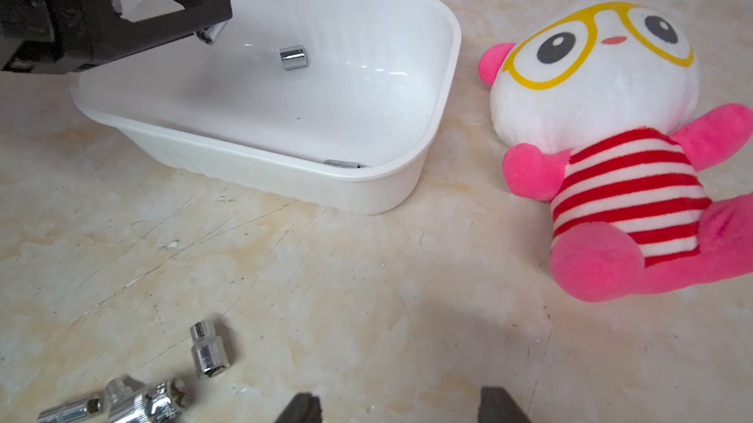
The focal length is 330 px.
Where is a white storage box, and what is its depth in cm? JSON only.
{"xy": [233, 118], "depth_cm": 28.4}
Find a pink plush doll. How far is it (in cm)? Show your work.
Position in the image: (595, 87)
Edge pixels: (572, 12), (707, 282)
Span in pixels = sqrt((707 - 572)**2 + (282 - 12)**2) = 302 px
True span ~ 16.6 cm
Depth = focal length * true span / span in pixels = 330 * 16.6 / 302 = 18.1 cm
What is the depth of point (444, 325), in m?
0.210
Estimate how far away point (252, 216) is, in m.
0.246
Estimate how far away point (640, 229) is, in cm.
17.3
